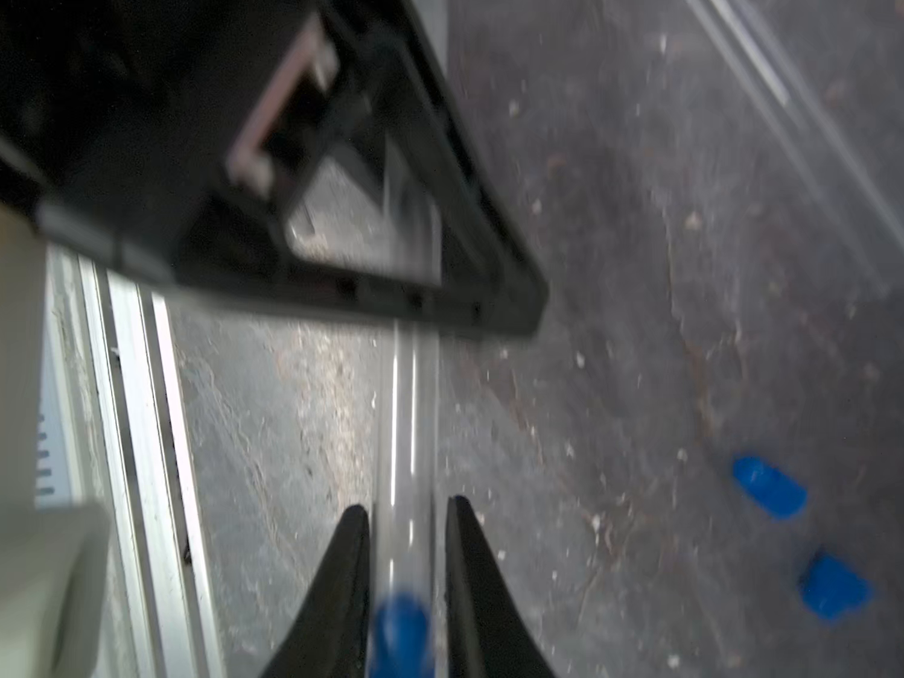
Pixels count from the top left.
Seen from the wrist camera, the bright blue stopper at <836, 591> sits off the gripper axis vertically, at 8.0 cm down.
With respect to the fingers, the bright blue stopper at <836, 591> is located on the right.
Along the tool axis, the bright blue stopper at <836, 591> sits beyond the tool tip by 3.6 cm.
